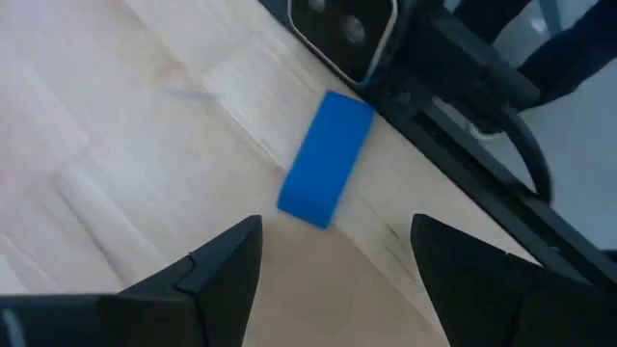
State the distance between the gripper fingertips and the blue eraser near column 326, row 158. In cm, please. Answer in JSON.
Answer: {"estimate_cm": 2.8}
